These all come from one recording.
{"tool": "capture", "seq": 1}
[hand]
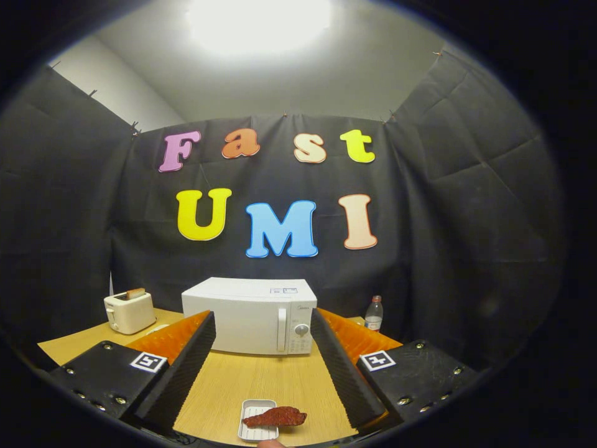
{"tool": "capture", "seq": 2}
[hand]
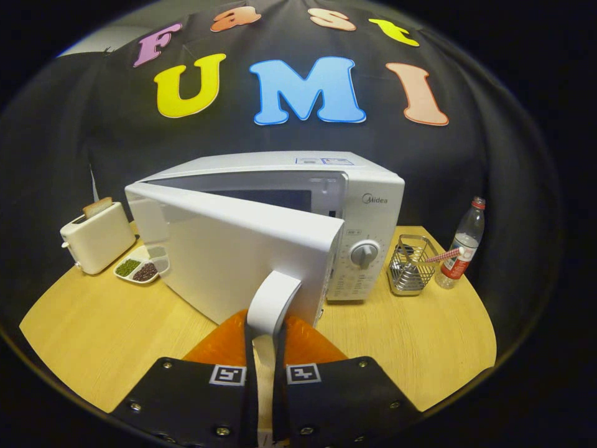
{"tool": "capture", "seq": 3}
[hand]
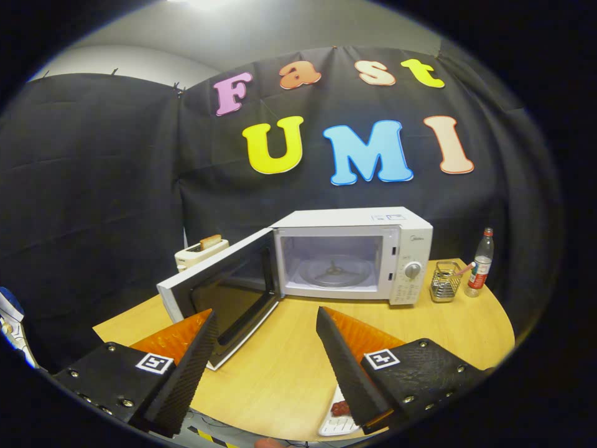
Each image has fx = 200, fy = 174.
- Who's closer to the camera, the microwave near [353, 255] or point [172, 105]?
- the microwave near [353, 255]
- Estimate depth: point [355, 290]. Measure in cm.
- 48.1cm
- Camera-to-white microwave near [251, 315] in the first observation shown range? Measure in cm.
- 49.5cm
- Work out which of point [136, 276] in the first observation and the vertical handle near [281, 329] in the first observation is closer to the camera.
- the vertical handle near [281, 329] in the first observation
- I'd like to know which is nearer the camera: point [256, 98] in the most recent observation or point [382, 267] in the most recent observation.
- point [382, 267] in the most recent observation
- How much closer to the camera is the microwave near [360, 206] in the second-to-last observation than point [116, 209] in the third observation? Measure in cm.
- 42.2cm
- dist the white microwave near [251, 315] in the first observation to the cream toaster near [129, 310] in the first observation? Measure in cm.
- 47.4cm
